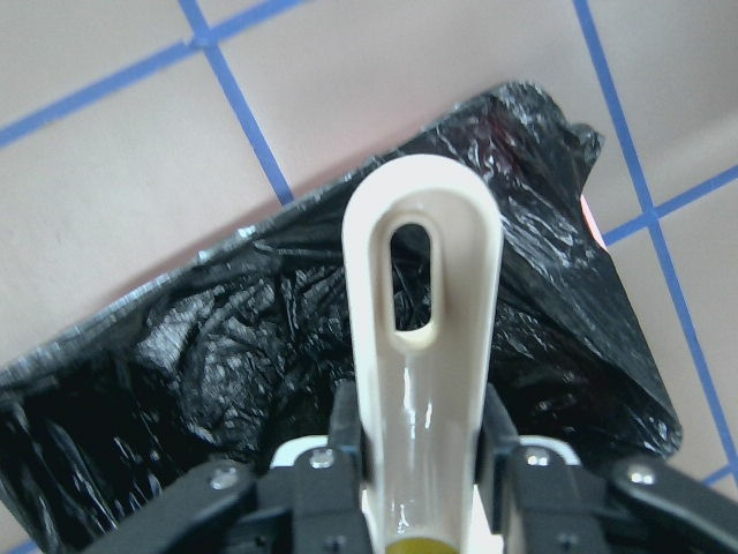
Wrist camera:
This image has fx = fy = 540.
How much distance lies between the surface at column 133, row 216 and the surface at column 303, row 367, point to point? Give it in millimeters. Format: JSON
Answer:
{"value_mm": 147}
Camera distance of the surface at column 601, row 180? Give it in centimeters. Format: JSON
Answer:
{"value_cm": 39.3}
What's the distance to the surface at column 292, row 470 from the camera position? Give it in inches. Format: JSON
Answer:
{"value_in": 4.2}
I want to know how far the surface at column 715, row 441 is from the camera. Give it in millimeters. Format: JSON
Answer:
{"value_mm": 454}
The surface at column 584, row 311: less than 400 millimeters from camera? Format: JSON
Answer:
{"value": true}
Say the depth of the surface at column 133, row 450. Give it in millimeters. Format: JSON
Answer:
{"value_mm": 339}
